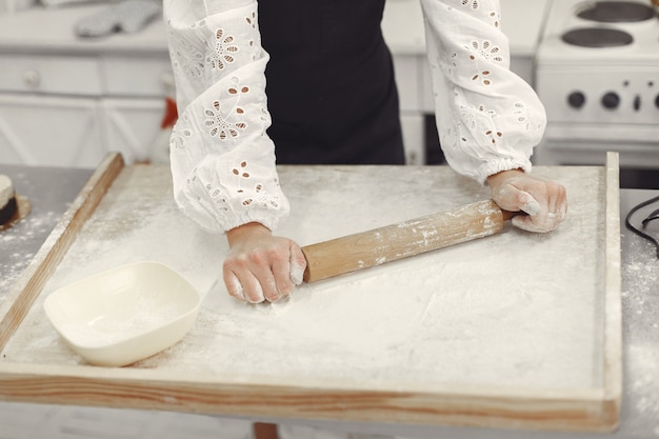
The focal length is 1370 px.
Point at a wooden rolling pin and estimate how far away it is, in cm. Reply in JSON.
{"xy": [403, 240], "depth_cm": 162.3}
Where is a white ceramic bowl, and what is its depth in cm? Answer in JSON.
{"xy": [124, 313], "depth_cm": 156.2}
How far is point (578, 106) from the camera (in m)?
2.35
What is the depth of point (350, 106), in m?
2.02
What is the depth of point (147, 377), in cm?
143.5
